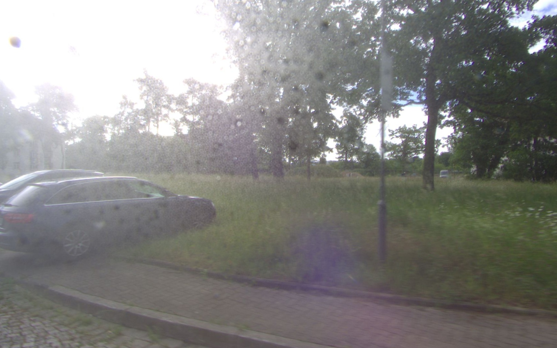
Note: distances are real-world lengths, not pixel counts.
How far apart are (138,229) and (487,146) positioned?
45055 millimetres

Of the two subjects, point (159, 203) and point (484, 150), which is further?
point (484, 150)

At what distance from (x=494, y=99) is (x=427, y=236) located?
18.8 m

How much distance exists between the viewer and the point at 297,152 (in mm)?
31535

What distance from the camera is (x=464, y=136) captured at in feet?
161

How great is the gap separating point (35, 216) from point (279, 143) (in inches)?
1098

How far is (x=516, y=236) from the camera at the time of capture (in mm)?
5067

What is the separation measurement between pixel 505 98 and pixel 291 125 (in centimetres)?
2086

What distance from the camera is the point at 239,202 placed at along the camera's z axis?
436 inches

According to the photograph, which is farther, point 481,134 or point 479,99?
point 481,134

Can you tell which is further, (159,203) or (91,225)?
(159,203)

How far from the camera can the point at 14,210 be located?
17.2 ft

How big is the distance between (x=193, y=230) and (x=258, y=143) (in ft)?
86.5

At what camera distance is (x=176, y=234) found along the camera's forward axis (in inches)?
315

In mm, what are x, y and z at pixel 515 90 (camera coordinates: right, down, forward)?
(11950, -4033, 17257)

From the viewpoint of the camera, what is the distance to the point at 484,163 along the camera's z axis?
41659 millimetres

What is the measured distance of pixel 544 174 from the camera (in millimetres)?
34694

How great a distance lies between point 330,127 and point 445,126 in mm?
24847

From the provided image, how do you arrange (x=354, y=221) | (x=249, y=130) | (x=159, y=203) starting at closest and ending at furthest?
(x=354, y=221) < (x=159, y=203) < (x=249, y=130)

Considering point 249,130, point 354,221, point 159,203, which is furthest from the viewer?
point 249,130

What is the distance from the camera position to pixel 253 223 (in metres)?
7.06

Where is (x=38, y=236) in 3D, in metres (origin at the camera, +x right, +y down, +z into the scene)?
(-3.99, 1.00, 5.34)

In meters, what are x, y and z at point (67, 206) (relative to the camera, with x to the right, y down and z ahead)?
(-3.73, 0.56, 5.71)
